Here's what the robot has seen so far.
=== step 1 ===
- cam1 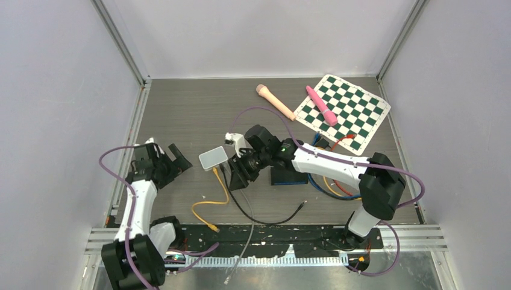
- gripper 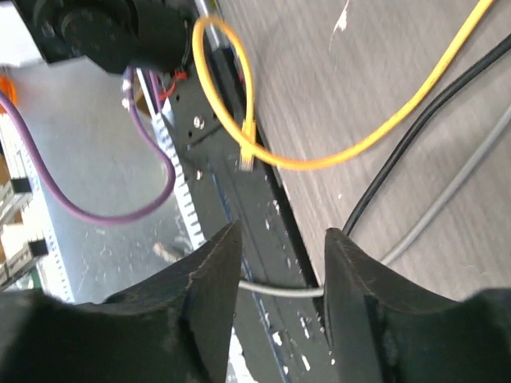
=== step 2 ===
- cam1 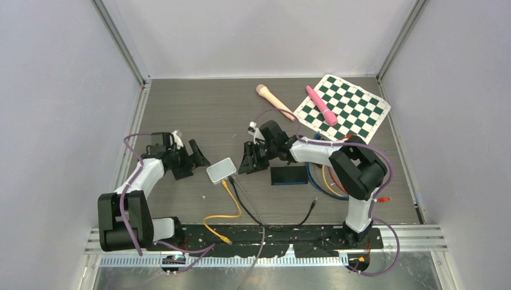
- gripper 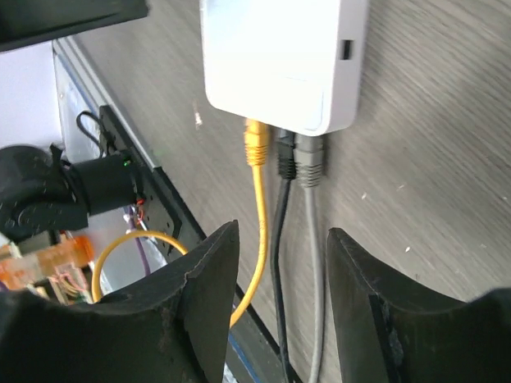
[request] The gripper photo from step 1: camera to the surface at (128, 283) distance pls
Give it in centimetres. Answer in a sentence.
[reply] It's about 48.6 cm away.
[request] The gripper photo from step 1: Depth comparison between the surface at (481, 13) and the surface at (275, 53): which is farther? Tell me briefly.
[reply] the surface at (275, 53)
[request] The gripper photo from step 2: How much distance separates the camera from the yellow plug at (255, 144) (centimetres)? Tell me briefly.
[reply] About 22.3 cm from the camera.
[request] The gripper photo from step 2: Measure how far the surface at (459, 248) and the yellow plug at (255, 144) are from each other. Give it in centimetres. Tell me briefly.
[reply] Close to 12.8 cm.
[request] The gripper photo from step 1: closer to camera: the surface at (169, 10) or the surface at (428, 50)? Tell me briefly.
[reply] Should be the surface at (428, 50).
